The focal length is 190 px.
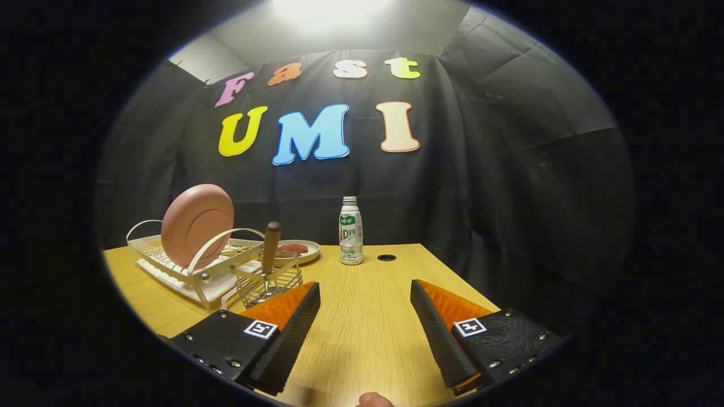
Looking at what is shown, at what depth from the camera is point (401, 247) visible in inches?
24.15

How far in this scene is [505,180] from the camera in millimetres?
497

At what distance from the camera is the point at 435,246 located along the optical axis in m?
0.690

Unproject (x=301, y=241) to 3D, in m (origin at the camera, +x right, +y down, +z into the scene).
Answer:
(-0.225, 0.121, 0.600)

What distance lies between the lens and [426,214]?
2.252 ft

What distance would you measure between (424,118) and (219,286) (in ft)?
3.036

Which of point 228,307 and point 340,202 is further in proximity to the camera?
point 340,202

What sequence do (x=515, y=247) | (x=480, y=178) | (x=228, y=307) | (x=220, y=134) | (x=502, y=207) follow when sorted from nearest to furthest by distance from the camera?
(x=228, y=307), (x=515, y=247), (x=502, y=207), (x=480, y=178), (x=220, y=134)

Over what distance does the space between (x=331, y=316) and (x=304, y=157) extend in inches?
25.93

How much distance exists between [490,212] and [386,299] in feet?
1.794

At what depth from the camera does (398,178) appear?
0.683 metres

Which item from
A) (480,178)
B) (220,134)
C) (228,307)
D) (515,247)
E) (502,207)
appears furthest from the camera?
(220,134)

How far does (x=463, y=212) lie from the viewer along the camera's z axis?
0.688 m

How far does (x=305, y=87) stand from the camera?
69.5 cm

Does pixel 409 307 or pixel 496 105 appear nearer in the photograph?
pixel 409 307

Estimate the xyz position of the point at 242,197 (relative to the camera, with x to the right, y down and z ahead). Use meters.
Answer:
(-0.559, -0.068, 0.697)

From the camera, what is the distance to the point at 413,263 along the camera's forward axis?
1.449 feet

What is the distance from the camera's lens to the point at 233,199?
0.697m

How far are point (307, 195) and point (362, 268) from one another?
16.15 inches

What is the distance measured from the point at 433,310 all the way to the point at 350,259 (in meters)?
0.369

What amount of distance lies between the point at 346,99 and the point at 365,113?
133 millimetres

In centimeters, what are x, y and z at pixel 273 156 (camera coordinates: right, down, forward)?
(-40.1, -26.9, 69.3)

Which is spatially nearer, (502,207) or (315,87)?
(502,207)
